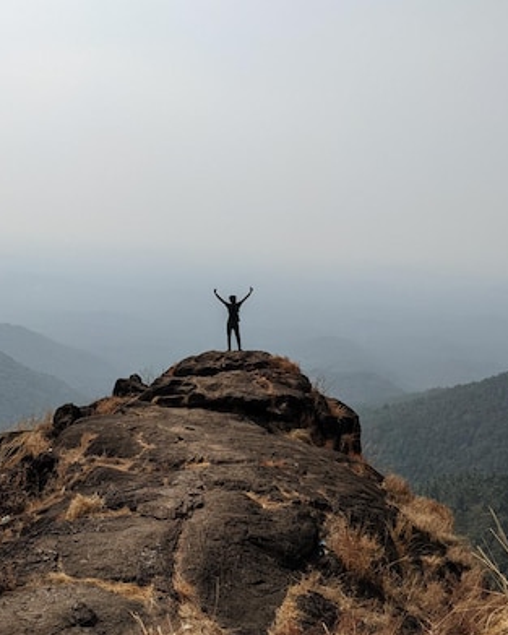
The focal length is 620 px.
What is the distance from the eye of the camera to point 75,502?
25.0 feet

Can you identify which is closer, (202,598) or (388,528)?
(202,598)

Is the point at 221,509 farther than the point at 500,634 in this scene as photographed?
Yes

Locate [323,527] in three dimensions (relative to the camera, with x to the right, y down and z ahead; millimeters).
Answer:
(878, 2682, 7761)

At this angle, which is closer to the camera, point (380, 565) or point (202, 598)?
point (202, 598)

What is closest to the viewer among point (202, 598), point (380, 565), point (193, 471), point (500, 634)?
point (500, 634)

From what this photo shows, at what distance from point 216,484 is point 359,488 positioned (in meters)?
2.46

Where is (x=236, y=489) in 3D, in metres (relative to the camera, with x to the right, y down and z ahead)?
(-0.24, 2.36, 8.27)

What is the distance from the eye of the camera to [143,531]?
275 inches

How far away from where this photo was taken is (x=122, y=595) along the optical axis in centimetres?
578

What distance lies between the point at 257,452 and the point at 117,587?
13.5ft

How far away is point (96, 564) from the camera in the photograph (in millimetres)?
6336

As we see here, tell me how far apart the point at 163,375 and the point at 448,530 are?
6974 millimetres

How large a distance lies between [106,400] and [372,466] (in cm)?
556

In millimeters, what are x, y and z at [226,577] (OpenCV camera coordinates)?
(-287, 2715, 6299)

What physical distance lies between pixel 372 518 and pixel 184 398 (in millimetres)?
5263

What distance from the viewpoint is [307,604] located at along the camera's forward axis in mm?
6087

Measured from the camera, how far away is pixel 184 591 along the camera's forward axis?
19.5 ft

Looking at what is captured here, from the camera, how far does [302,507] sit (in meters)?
8.00

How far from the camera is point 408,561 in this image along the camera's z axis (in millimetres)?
7856

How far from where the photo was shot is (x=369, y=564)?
22.9 ft

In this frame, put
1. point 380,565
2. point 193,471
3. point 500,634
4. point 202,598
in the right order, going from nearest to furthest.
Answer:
point 500,634 → point 202,598 → point 380,565 → point 193,471

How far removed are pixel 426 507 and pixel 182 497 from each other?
4871mm
